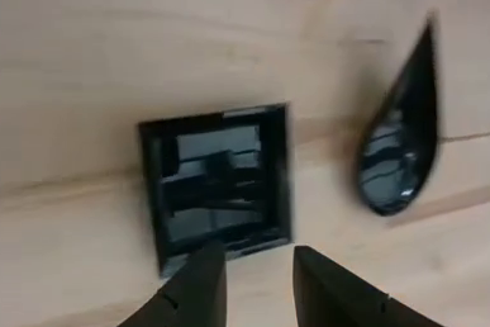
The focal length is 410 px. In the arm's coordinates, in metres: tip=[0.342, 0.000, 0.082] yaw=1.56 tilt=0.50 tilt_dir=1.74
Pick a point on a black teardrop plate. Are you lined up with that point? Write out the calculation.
Black teardrop plate: at (399, 141)
Where the gripper would land: (181, 204)
Gap right in the image ≈ 0.110 m
Gap up in the image ≈ 0.017 m
Image right, in the arm's axes = (cos(yaw), sin(yaw)) = (cos(1.56), sin(1.56)) = (0.011, 1.000)
Image up, in the arm's axes = (-sin(yaw), cos(yaw)) = (-1.000, 0.011)
Move = gap right * image right + gap up * image up = 0.110 * (0.011, 1.000) + 0.017 * (-1.000, 0.011) = (-0.016, 0.110) m
New position = tip + move = (0.342, 0.000) + (-0.016, 0.110) = (0.326, 0.110) m
Length of the move = sqrt((-0.016)^2 + 0.110^2) = 0.111 m
Lined up (within 0.02 m)? 0.111 >= 0.02, so no
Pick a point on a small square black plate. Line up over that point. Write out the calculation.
Small square black plate: at (214, 153)
Where the gripper would land: (181, 204)
Gap right in the image ≈ 0.014 m
Gap up in the image ≈ 0.019 m
Image right, in the arm's axes = (cos(yaw), sin(yaw)) = (cos(1.56), sin(1.56)) = (0.011, 1.000)
Image up, in the arm's axes = (-sin(yaw), cos(yaw)) = (-1.000, 0.011)
Move = gap right * image right + gap up * image up = 0.014 * (0.011, 1.000) + 0.019 * (-1.000, 0.011) = (-0.019, 0.014) m
New position = tip + move = (0.342, 0.000) + (-0.019, 0.014) = (0.323, 0.014) m
Length of the move = sqrt((-0.019)^2 + 0.014^2) = 0.024 m
Lined up already (within 0.02 m)? 0.024 >= 0.02, so no
